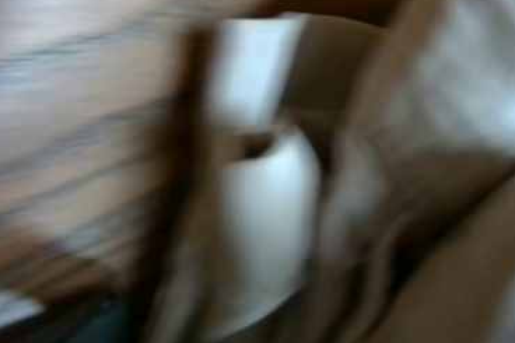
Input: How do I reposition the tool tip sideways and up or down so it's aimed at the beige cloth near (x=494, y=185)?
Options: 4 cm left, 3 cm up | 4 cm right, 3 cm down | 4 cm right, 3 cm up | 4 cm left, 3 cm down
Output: 4 cm right, 3 cm up
